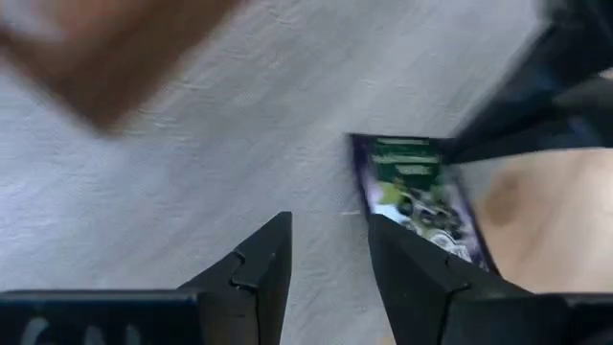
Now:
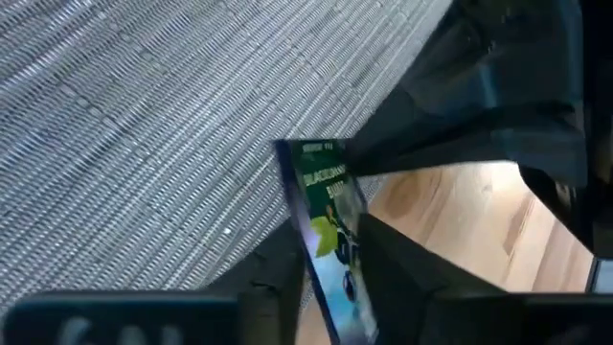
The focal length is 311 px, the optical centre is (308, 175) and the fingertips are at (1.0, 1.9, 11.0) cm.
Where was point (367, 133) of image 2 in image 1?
[459, 128]
